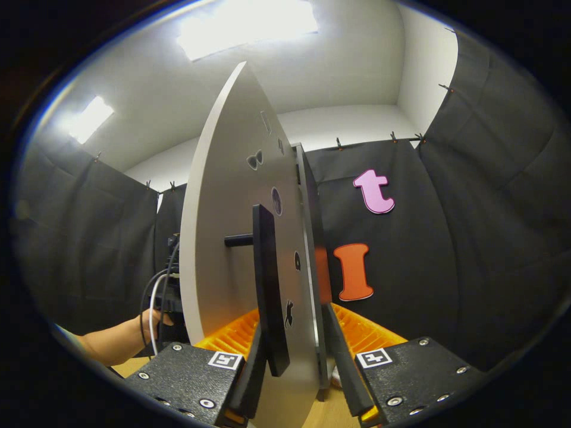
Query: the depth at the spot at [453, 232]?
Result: approximately 0.601 m
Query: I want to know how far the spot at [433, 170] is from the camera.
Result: approximately 0.727 m
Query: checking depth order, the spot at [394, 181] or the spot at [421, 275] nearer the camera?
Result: the spot at [421, 275]
